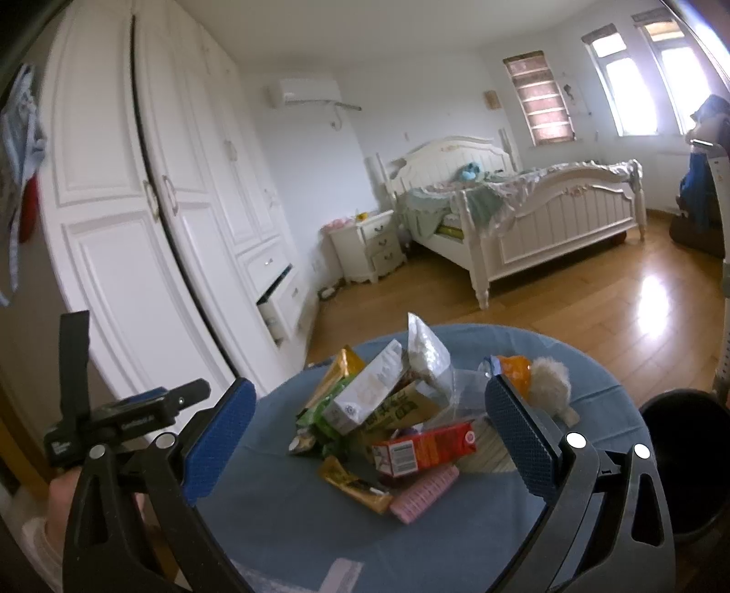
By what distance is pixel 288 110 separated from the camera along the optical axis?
2.399 meters

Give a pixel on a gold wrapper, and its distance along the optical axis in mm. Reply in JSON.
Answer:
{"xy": [353, 486], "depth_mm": 244}

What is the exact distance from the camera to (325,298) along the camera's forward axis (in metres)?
2.715

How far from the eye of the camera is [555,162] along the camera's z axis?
9.606 feet

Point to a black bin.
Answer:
(685, 461)

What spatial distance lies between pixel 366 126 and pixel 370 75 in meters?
0.795

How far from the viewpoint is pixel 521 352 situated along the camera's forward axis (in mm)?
359

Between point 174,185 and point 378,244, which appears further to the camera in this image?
point 378,244

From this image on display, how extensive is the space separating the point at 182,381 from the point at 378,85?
379.1 cm

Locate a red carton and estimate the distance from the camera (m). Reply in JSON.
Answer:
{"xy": [424, 449], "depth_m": 0.231}

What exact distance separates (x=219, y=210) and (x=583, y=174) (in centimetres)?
219.8

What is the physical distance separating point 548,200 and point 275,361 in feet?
5.886

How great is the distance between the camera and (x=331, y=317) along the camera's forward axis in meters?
2.302

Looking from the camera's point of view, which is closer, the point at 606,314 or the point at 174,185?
the point at 174,185

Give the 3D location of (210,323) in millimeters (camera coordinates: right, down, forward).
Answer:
(-499, 63, 800)

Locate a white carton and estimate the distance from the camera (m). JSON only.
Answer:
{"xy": [365, 397], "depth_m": 0.277}

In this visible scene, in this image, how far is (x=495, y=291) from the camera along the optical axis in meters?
1.756

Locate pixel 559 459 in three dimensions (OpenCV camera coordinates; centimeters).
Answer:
(5.6, 4.6, 5.9)

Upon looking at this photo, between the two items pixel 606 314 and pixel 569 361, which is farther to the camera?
pixel 606 314

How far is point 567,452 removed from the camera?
0.059 m

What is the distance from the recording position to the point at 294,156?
2545mm
